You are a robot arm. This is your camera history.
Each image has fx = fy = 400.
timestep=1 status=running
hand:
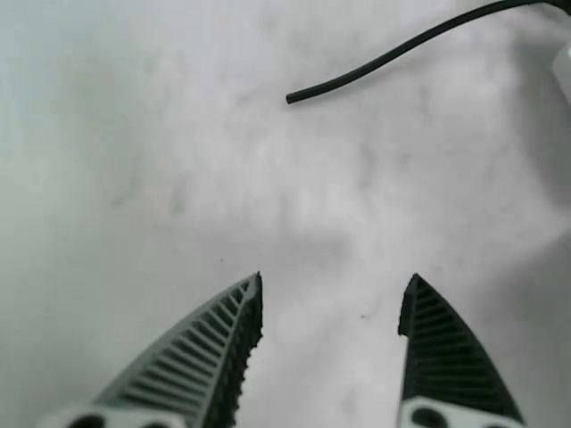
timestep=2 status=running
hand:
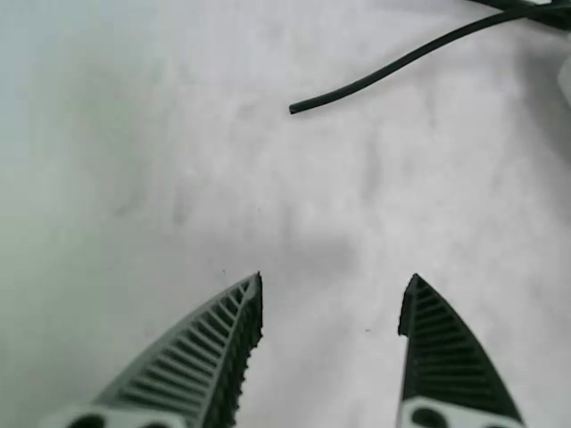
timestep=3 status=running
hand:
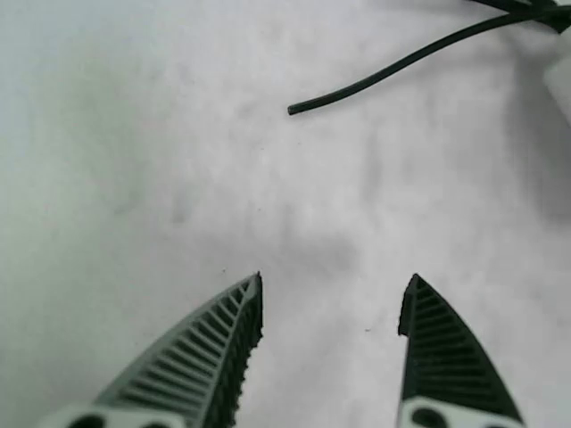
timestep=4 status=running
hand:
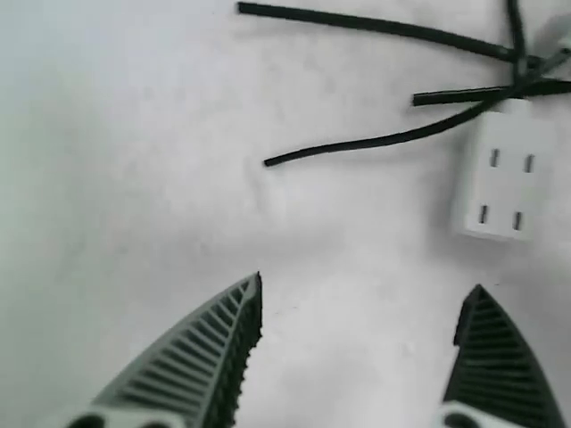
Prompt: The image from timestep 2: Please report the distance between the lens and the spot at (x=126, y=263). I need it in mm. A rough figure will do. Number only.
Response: 170

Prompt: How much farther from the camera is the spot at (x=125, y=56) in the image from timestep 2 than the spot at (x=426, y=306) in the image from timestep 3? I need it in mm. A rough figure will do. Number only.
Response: 61

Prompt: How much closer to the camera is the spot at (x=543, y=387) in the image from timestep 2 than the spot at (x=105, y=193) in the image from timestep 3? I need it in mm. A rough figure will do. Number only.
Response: 36

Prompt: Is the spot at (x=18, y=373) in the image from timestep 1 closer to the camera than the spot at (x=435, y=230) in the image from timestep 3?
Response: No

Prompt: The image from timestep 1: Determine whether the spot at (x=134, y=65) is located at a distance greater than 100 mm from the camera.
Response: Yes

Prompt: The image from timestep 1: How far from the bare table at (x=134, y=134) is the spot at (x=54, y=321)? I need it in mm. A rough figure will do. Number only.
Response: 89

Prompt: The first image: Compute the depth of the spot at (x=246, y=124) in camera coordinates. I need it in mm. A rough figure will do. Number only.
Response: 165

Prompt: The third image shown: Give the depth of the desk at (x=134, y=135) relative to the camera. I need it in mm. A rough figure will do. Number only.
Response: 174

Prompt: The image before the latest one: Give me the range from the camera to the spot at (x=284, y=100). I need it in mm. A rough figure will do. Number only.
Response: 163

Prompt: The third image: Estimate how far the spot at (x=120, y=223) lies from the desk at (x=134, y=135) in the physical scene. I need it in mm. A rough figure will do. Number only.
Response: 39

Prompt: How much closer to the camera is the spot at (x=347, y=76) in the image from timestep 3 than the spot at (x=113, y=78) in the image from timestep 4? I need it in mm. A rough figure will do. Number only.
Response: 38

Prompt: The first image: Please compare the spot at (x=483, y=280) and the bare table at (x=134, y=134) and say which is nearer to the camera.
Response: spot at (x=483, y=280)

